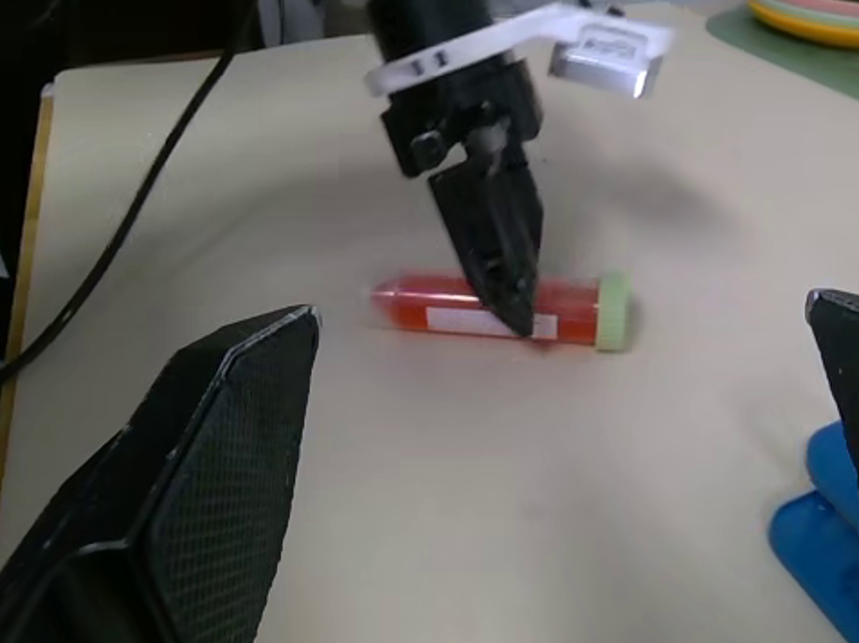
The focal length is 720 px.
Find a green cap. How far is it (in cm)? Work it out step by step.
Location: (613, 287)
Opposite edges: (611, 352), (615, 273)
Span in the image = sqrt((615 - 611)**2 + (352 - 273)**2) = 79 px
Physical span ~ 3.4 cm
Distance from the camera = focal length * physical span / span in the image = 720 * 3.4 / 79 = 31.0 cm
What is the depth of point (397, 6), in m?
0.27
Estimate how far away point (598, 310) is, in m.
0.30
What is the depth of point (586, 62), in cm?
25.7
